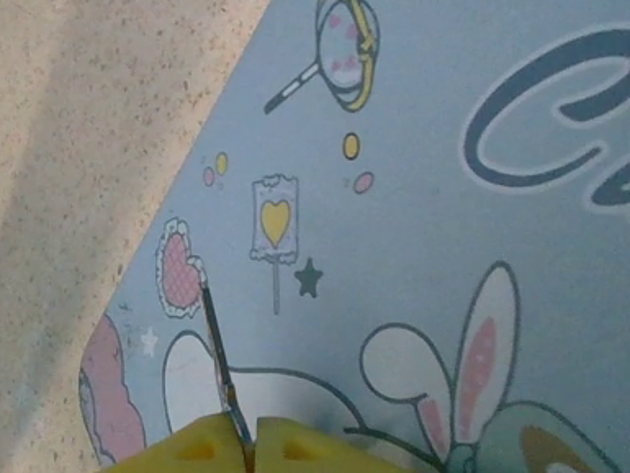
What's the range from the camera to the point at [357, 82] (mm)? 97 mm.
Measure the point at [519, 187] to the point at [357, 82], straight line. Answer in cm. 3.1 cm.
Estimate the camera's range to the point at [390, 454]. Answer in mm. 89 mm.
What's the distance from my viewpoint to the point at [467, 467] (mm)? 81 mm.
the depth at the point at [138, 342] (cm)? 13.3 cm.
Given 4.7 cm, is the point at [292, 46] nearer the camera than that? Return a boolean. False
